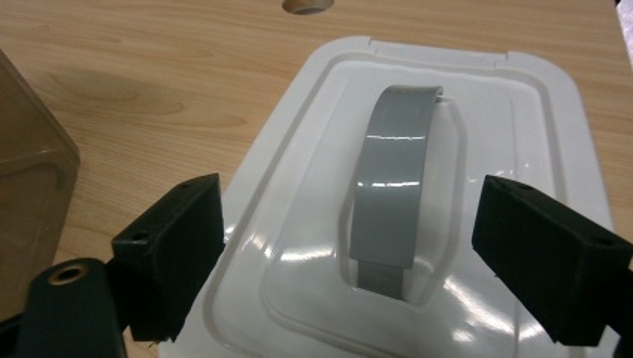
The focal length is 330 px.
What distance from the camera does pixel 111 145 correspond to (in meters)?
0.208

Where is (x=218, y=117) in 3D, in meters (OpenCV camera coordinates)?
(-0.065, -0.041, 0.217)

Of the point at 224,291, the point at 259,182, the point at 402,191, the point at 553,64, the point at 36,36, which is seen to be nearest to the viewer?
the point at 402,191

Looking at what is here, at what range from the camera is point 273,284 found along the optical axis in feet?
0.473

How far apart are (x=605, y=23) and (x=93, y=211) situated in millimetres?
375

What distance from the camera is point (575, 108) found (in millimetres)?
193

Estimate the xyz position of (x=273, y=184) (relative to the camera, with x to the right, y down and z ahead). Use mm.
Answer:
(-23, 3, 178)

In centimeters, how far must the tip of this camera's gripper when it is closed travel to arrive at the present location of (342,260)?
4.8

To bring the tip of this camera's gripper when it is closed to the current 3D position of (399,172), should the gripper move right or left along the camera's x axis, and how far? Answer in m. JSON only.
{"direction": "right", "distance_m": 0.023}

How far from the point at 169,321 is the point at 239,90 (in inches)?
7.64

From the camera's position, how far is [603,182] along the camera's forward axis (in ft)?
0.526

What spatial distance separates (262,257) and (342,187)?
55mm

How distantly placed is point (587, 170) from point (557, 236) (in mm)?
138

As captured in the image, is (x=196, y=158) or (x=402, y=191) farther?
(x=196, y=158)

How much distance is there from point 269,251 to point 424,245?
0.072 meters

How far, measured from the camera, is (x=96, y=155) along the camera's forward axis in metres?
0.203

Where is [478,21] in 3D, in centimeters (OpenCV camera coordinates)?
(13.2, -12.8, 26.2)

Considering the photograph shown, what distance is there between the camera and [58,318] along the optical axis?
0.047 meters

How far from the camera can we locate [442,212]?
15.9 cm

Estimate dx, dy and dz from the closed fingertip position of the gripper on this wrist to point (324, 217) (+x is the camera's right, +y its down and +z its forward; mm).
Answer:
(-4, 13, 51)

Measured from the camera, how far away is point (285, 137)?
19.4 centimetres

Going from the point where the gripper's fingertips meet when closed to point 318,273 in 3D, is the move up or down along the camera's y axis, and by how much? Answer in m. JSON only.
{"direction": "down", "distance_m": 0.036}

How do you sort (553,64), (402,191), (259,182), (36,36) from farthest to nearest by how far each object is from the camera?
(36,36) → (553,64) → (259,182) → (402,191)

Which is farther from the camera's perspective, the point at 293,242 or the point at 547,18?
the point at 547,18

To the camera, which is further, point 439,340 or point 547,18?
point 547,18

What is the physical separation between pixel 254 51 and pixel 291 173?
0.134 m

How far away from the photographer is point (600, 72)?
213 mm
